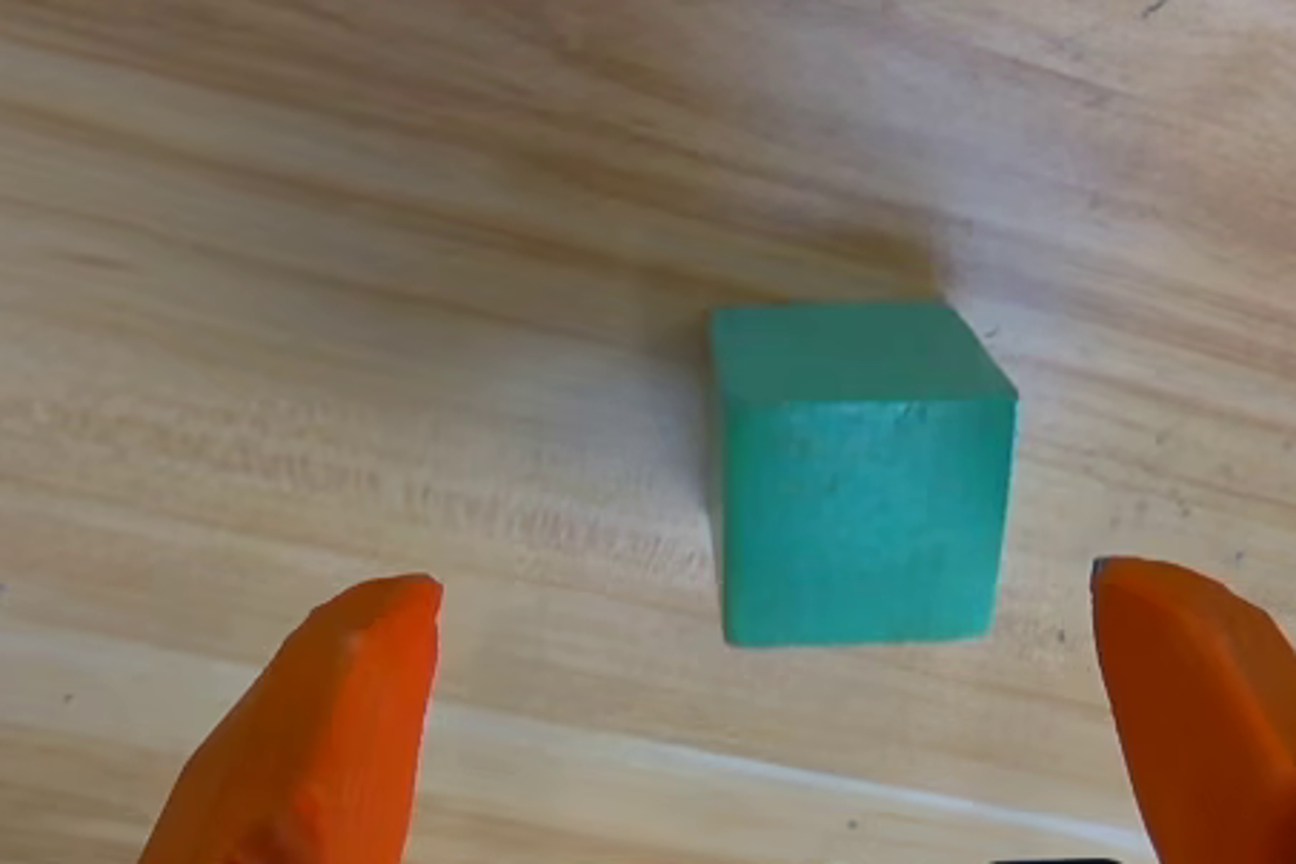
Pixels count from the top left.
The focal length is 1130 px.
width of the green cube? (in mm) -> approximately 41 mm
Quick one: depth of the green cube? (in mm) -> approximately 156 mm
